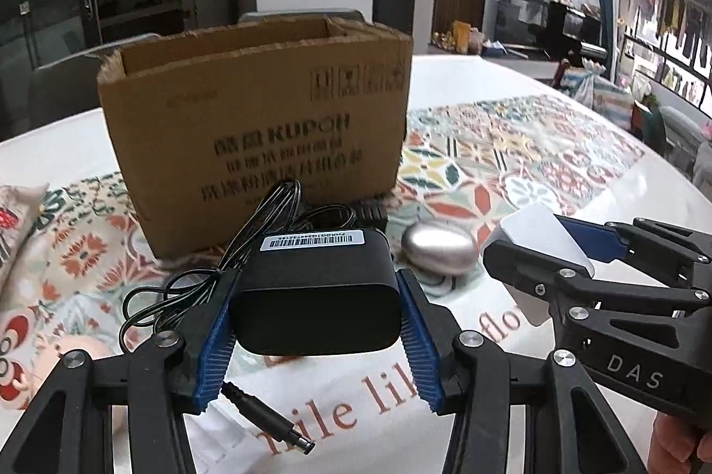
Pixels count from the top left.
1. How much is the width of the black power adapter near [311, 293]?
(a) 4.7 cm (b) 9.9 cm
(a)
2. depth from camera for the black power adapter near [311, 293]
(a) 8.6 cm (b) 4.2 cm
(a)
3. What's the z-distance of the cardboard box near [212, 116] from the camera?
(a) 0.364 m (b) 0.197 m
(b)
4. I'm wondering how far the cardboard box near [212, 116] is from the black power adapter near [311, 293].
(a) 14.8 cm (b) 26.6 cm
(a)
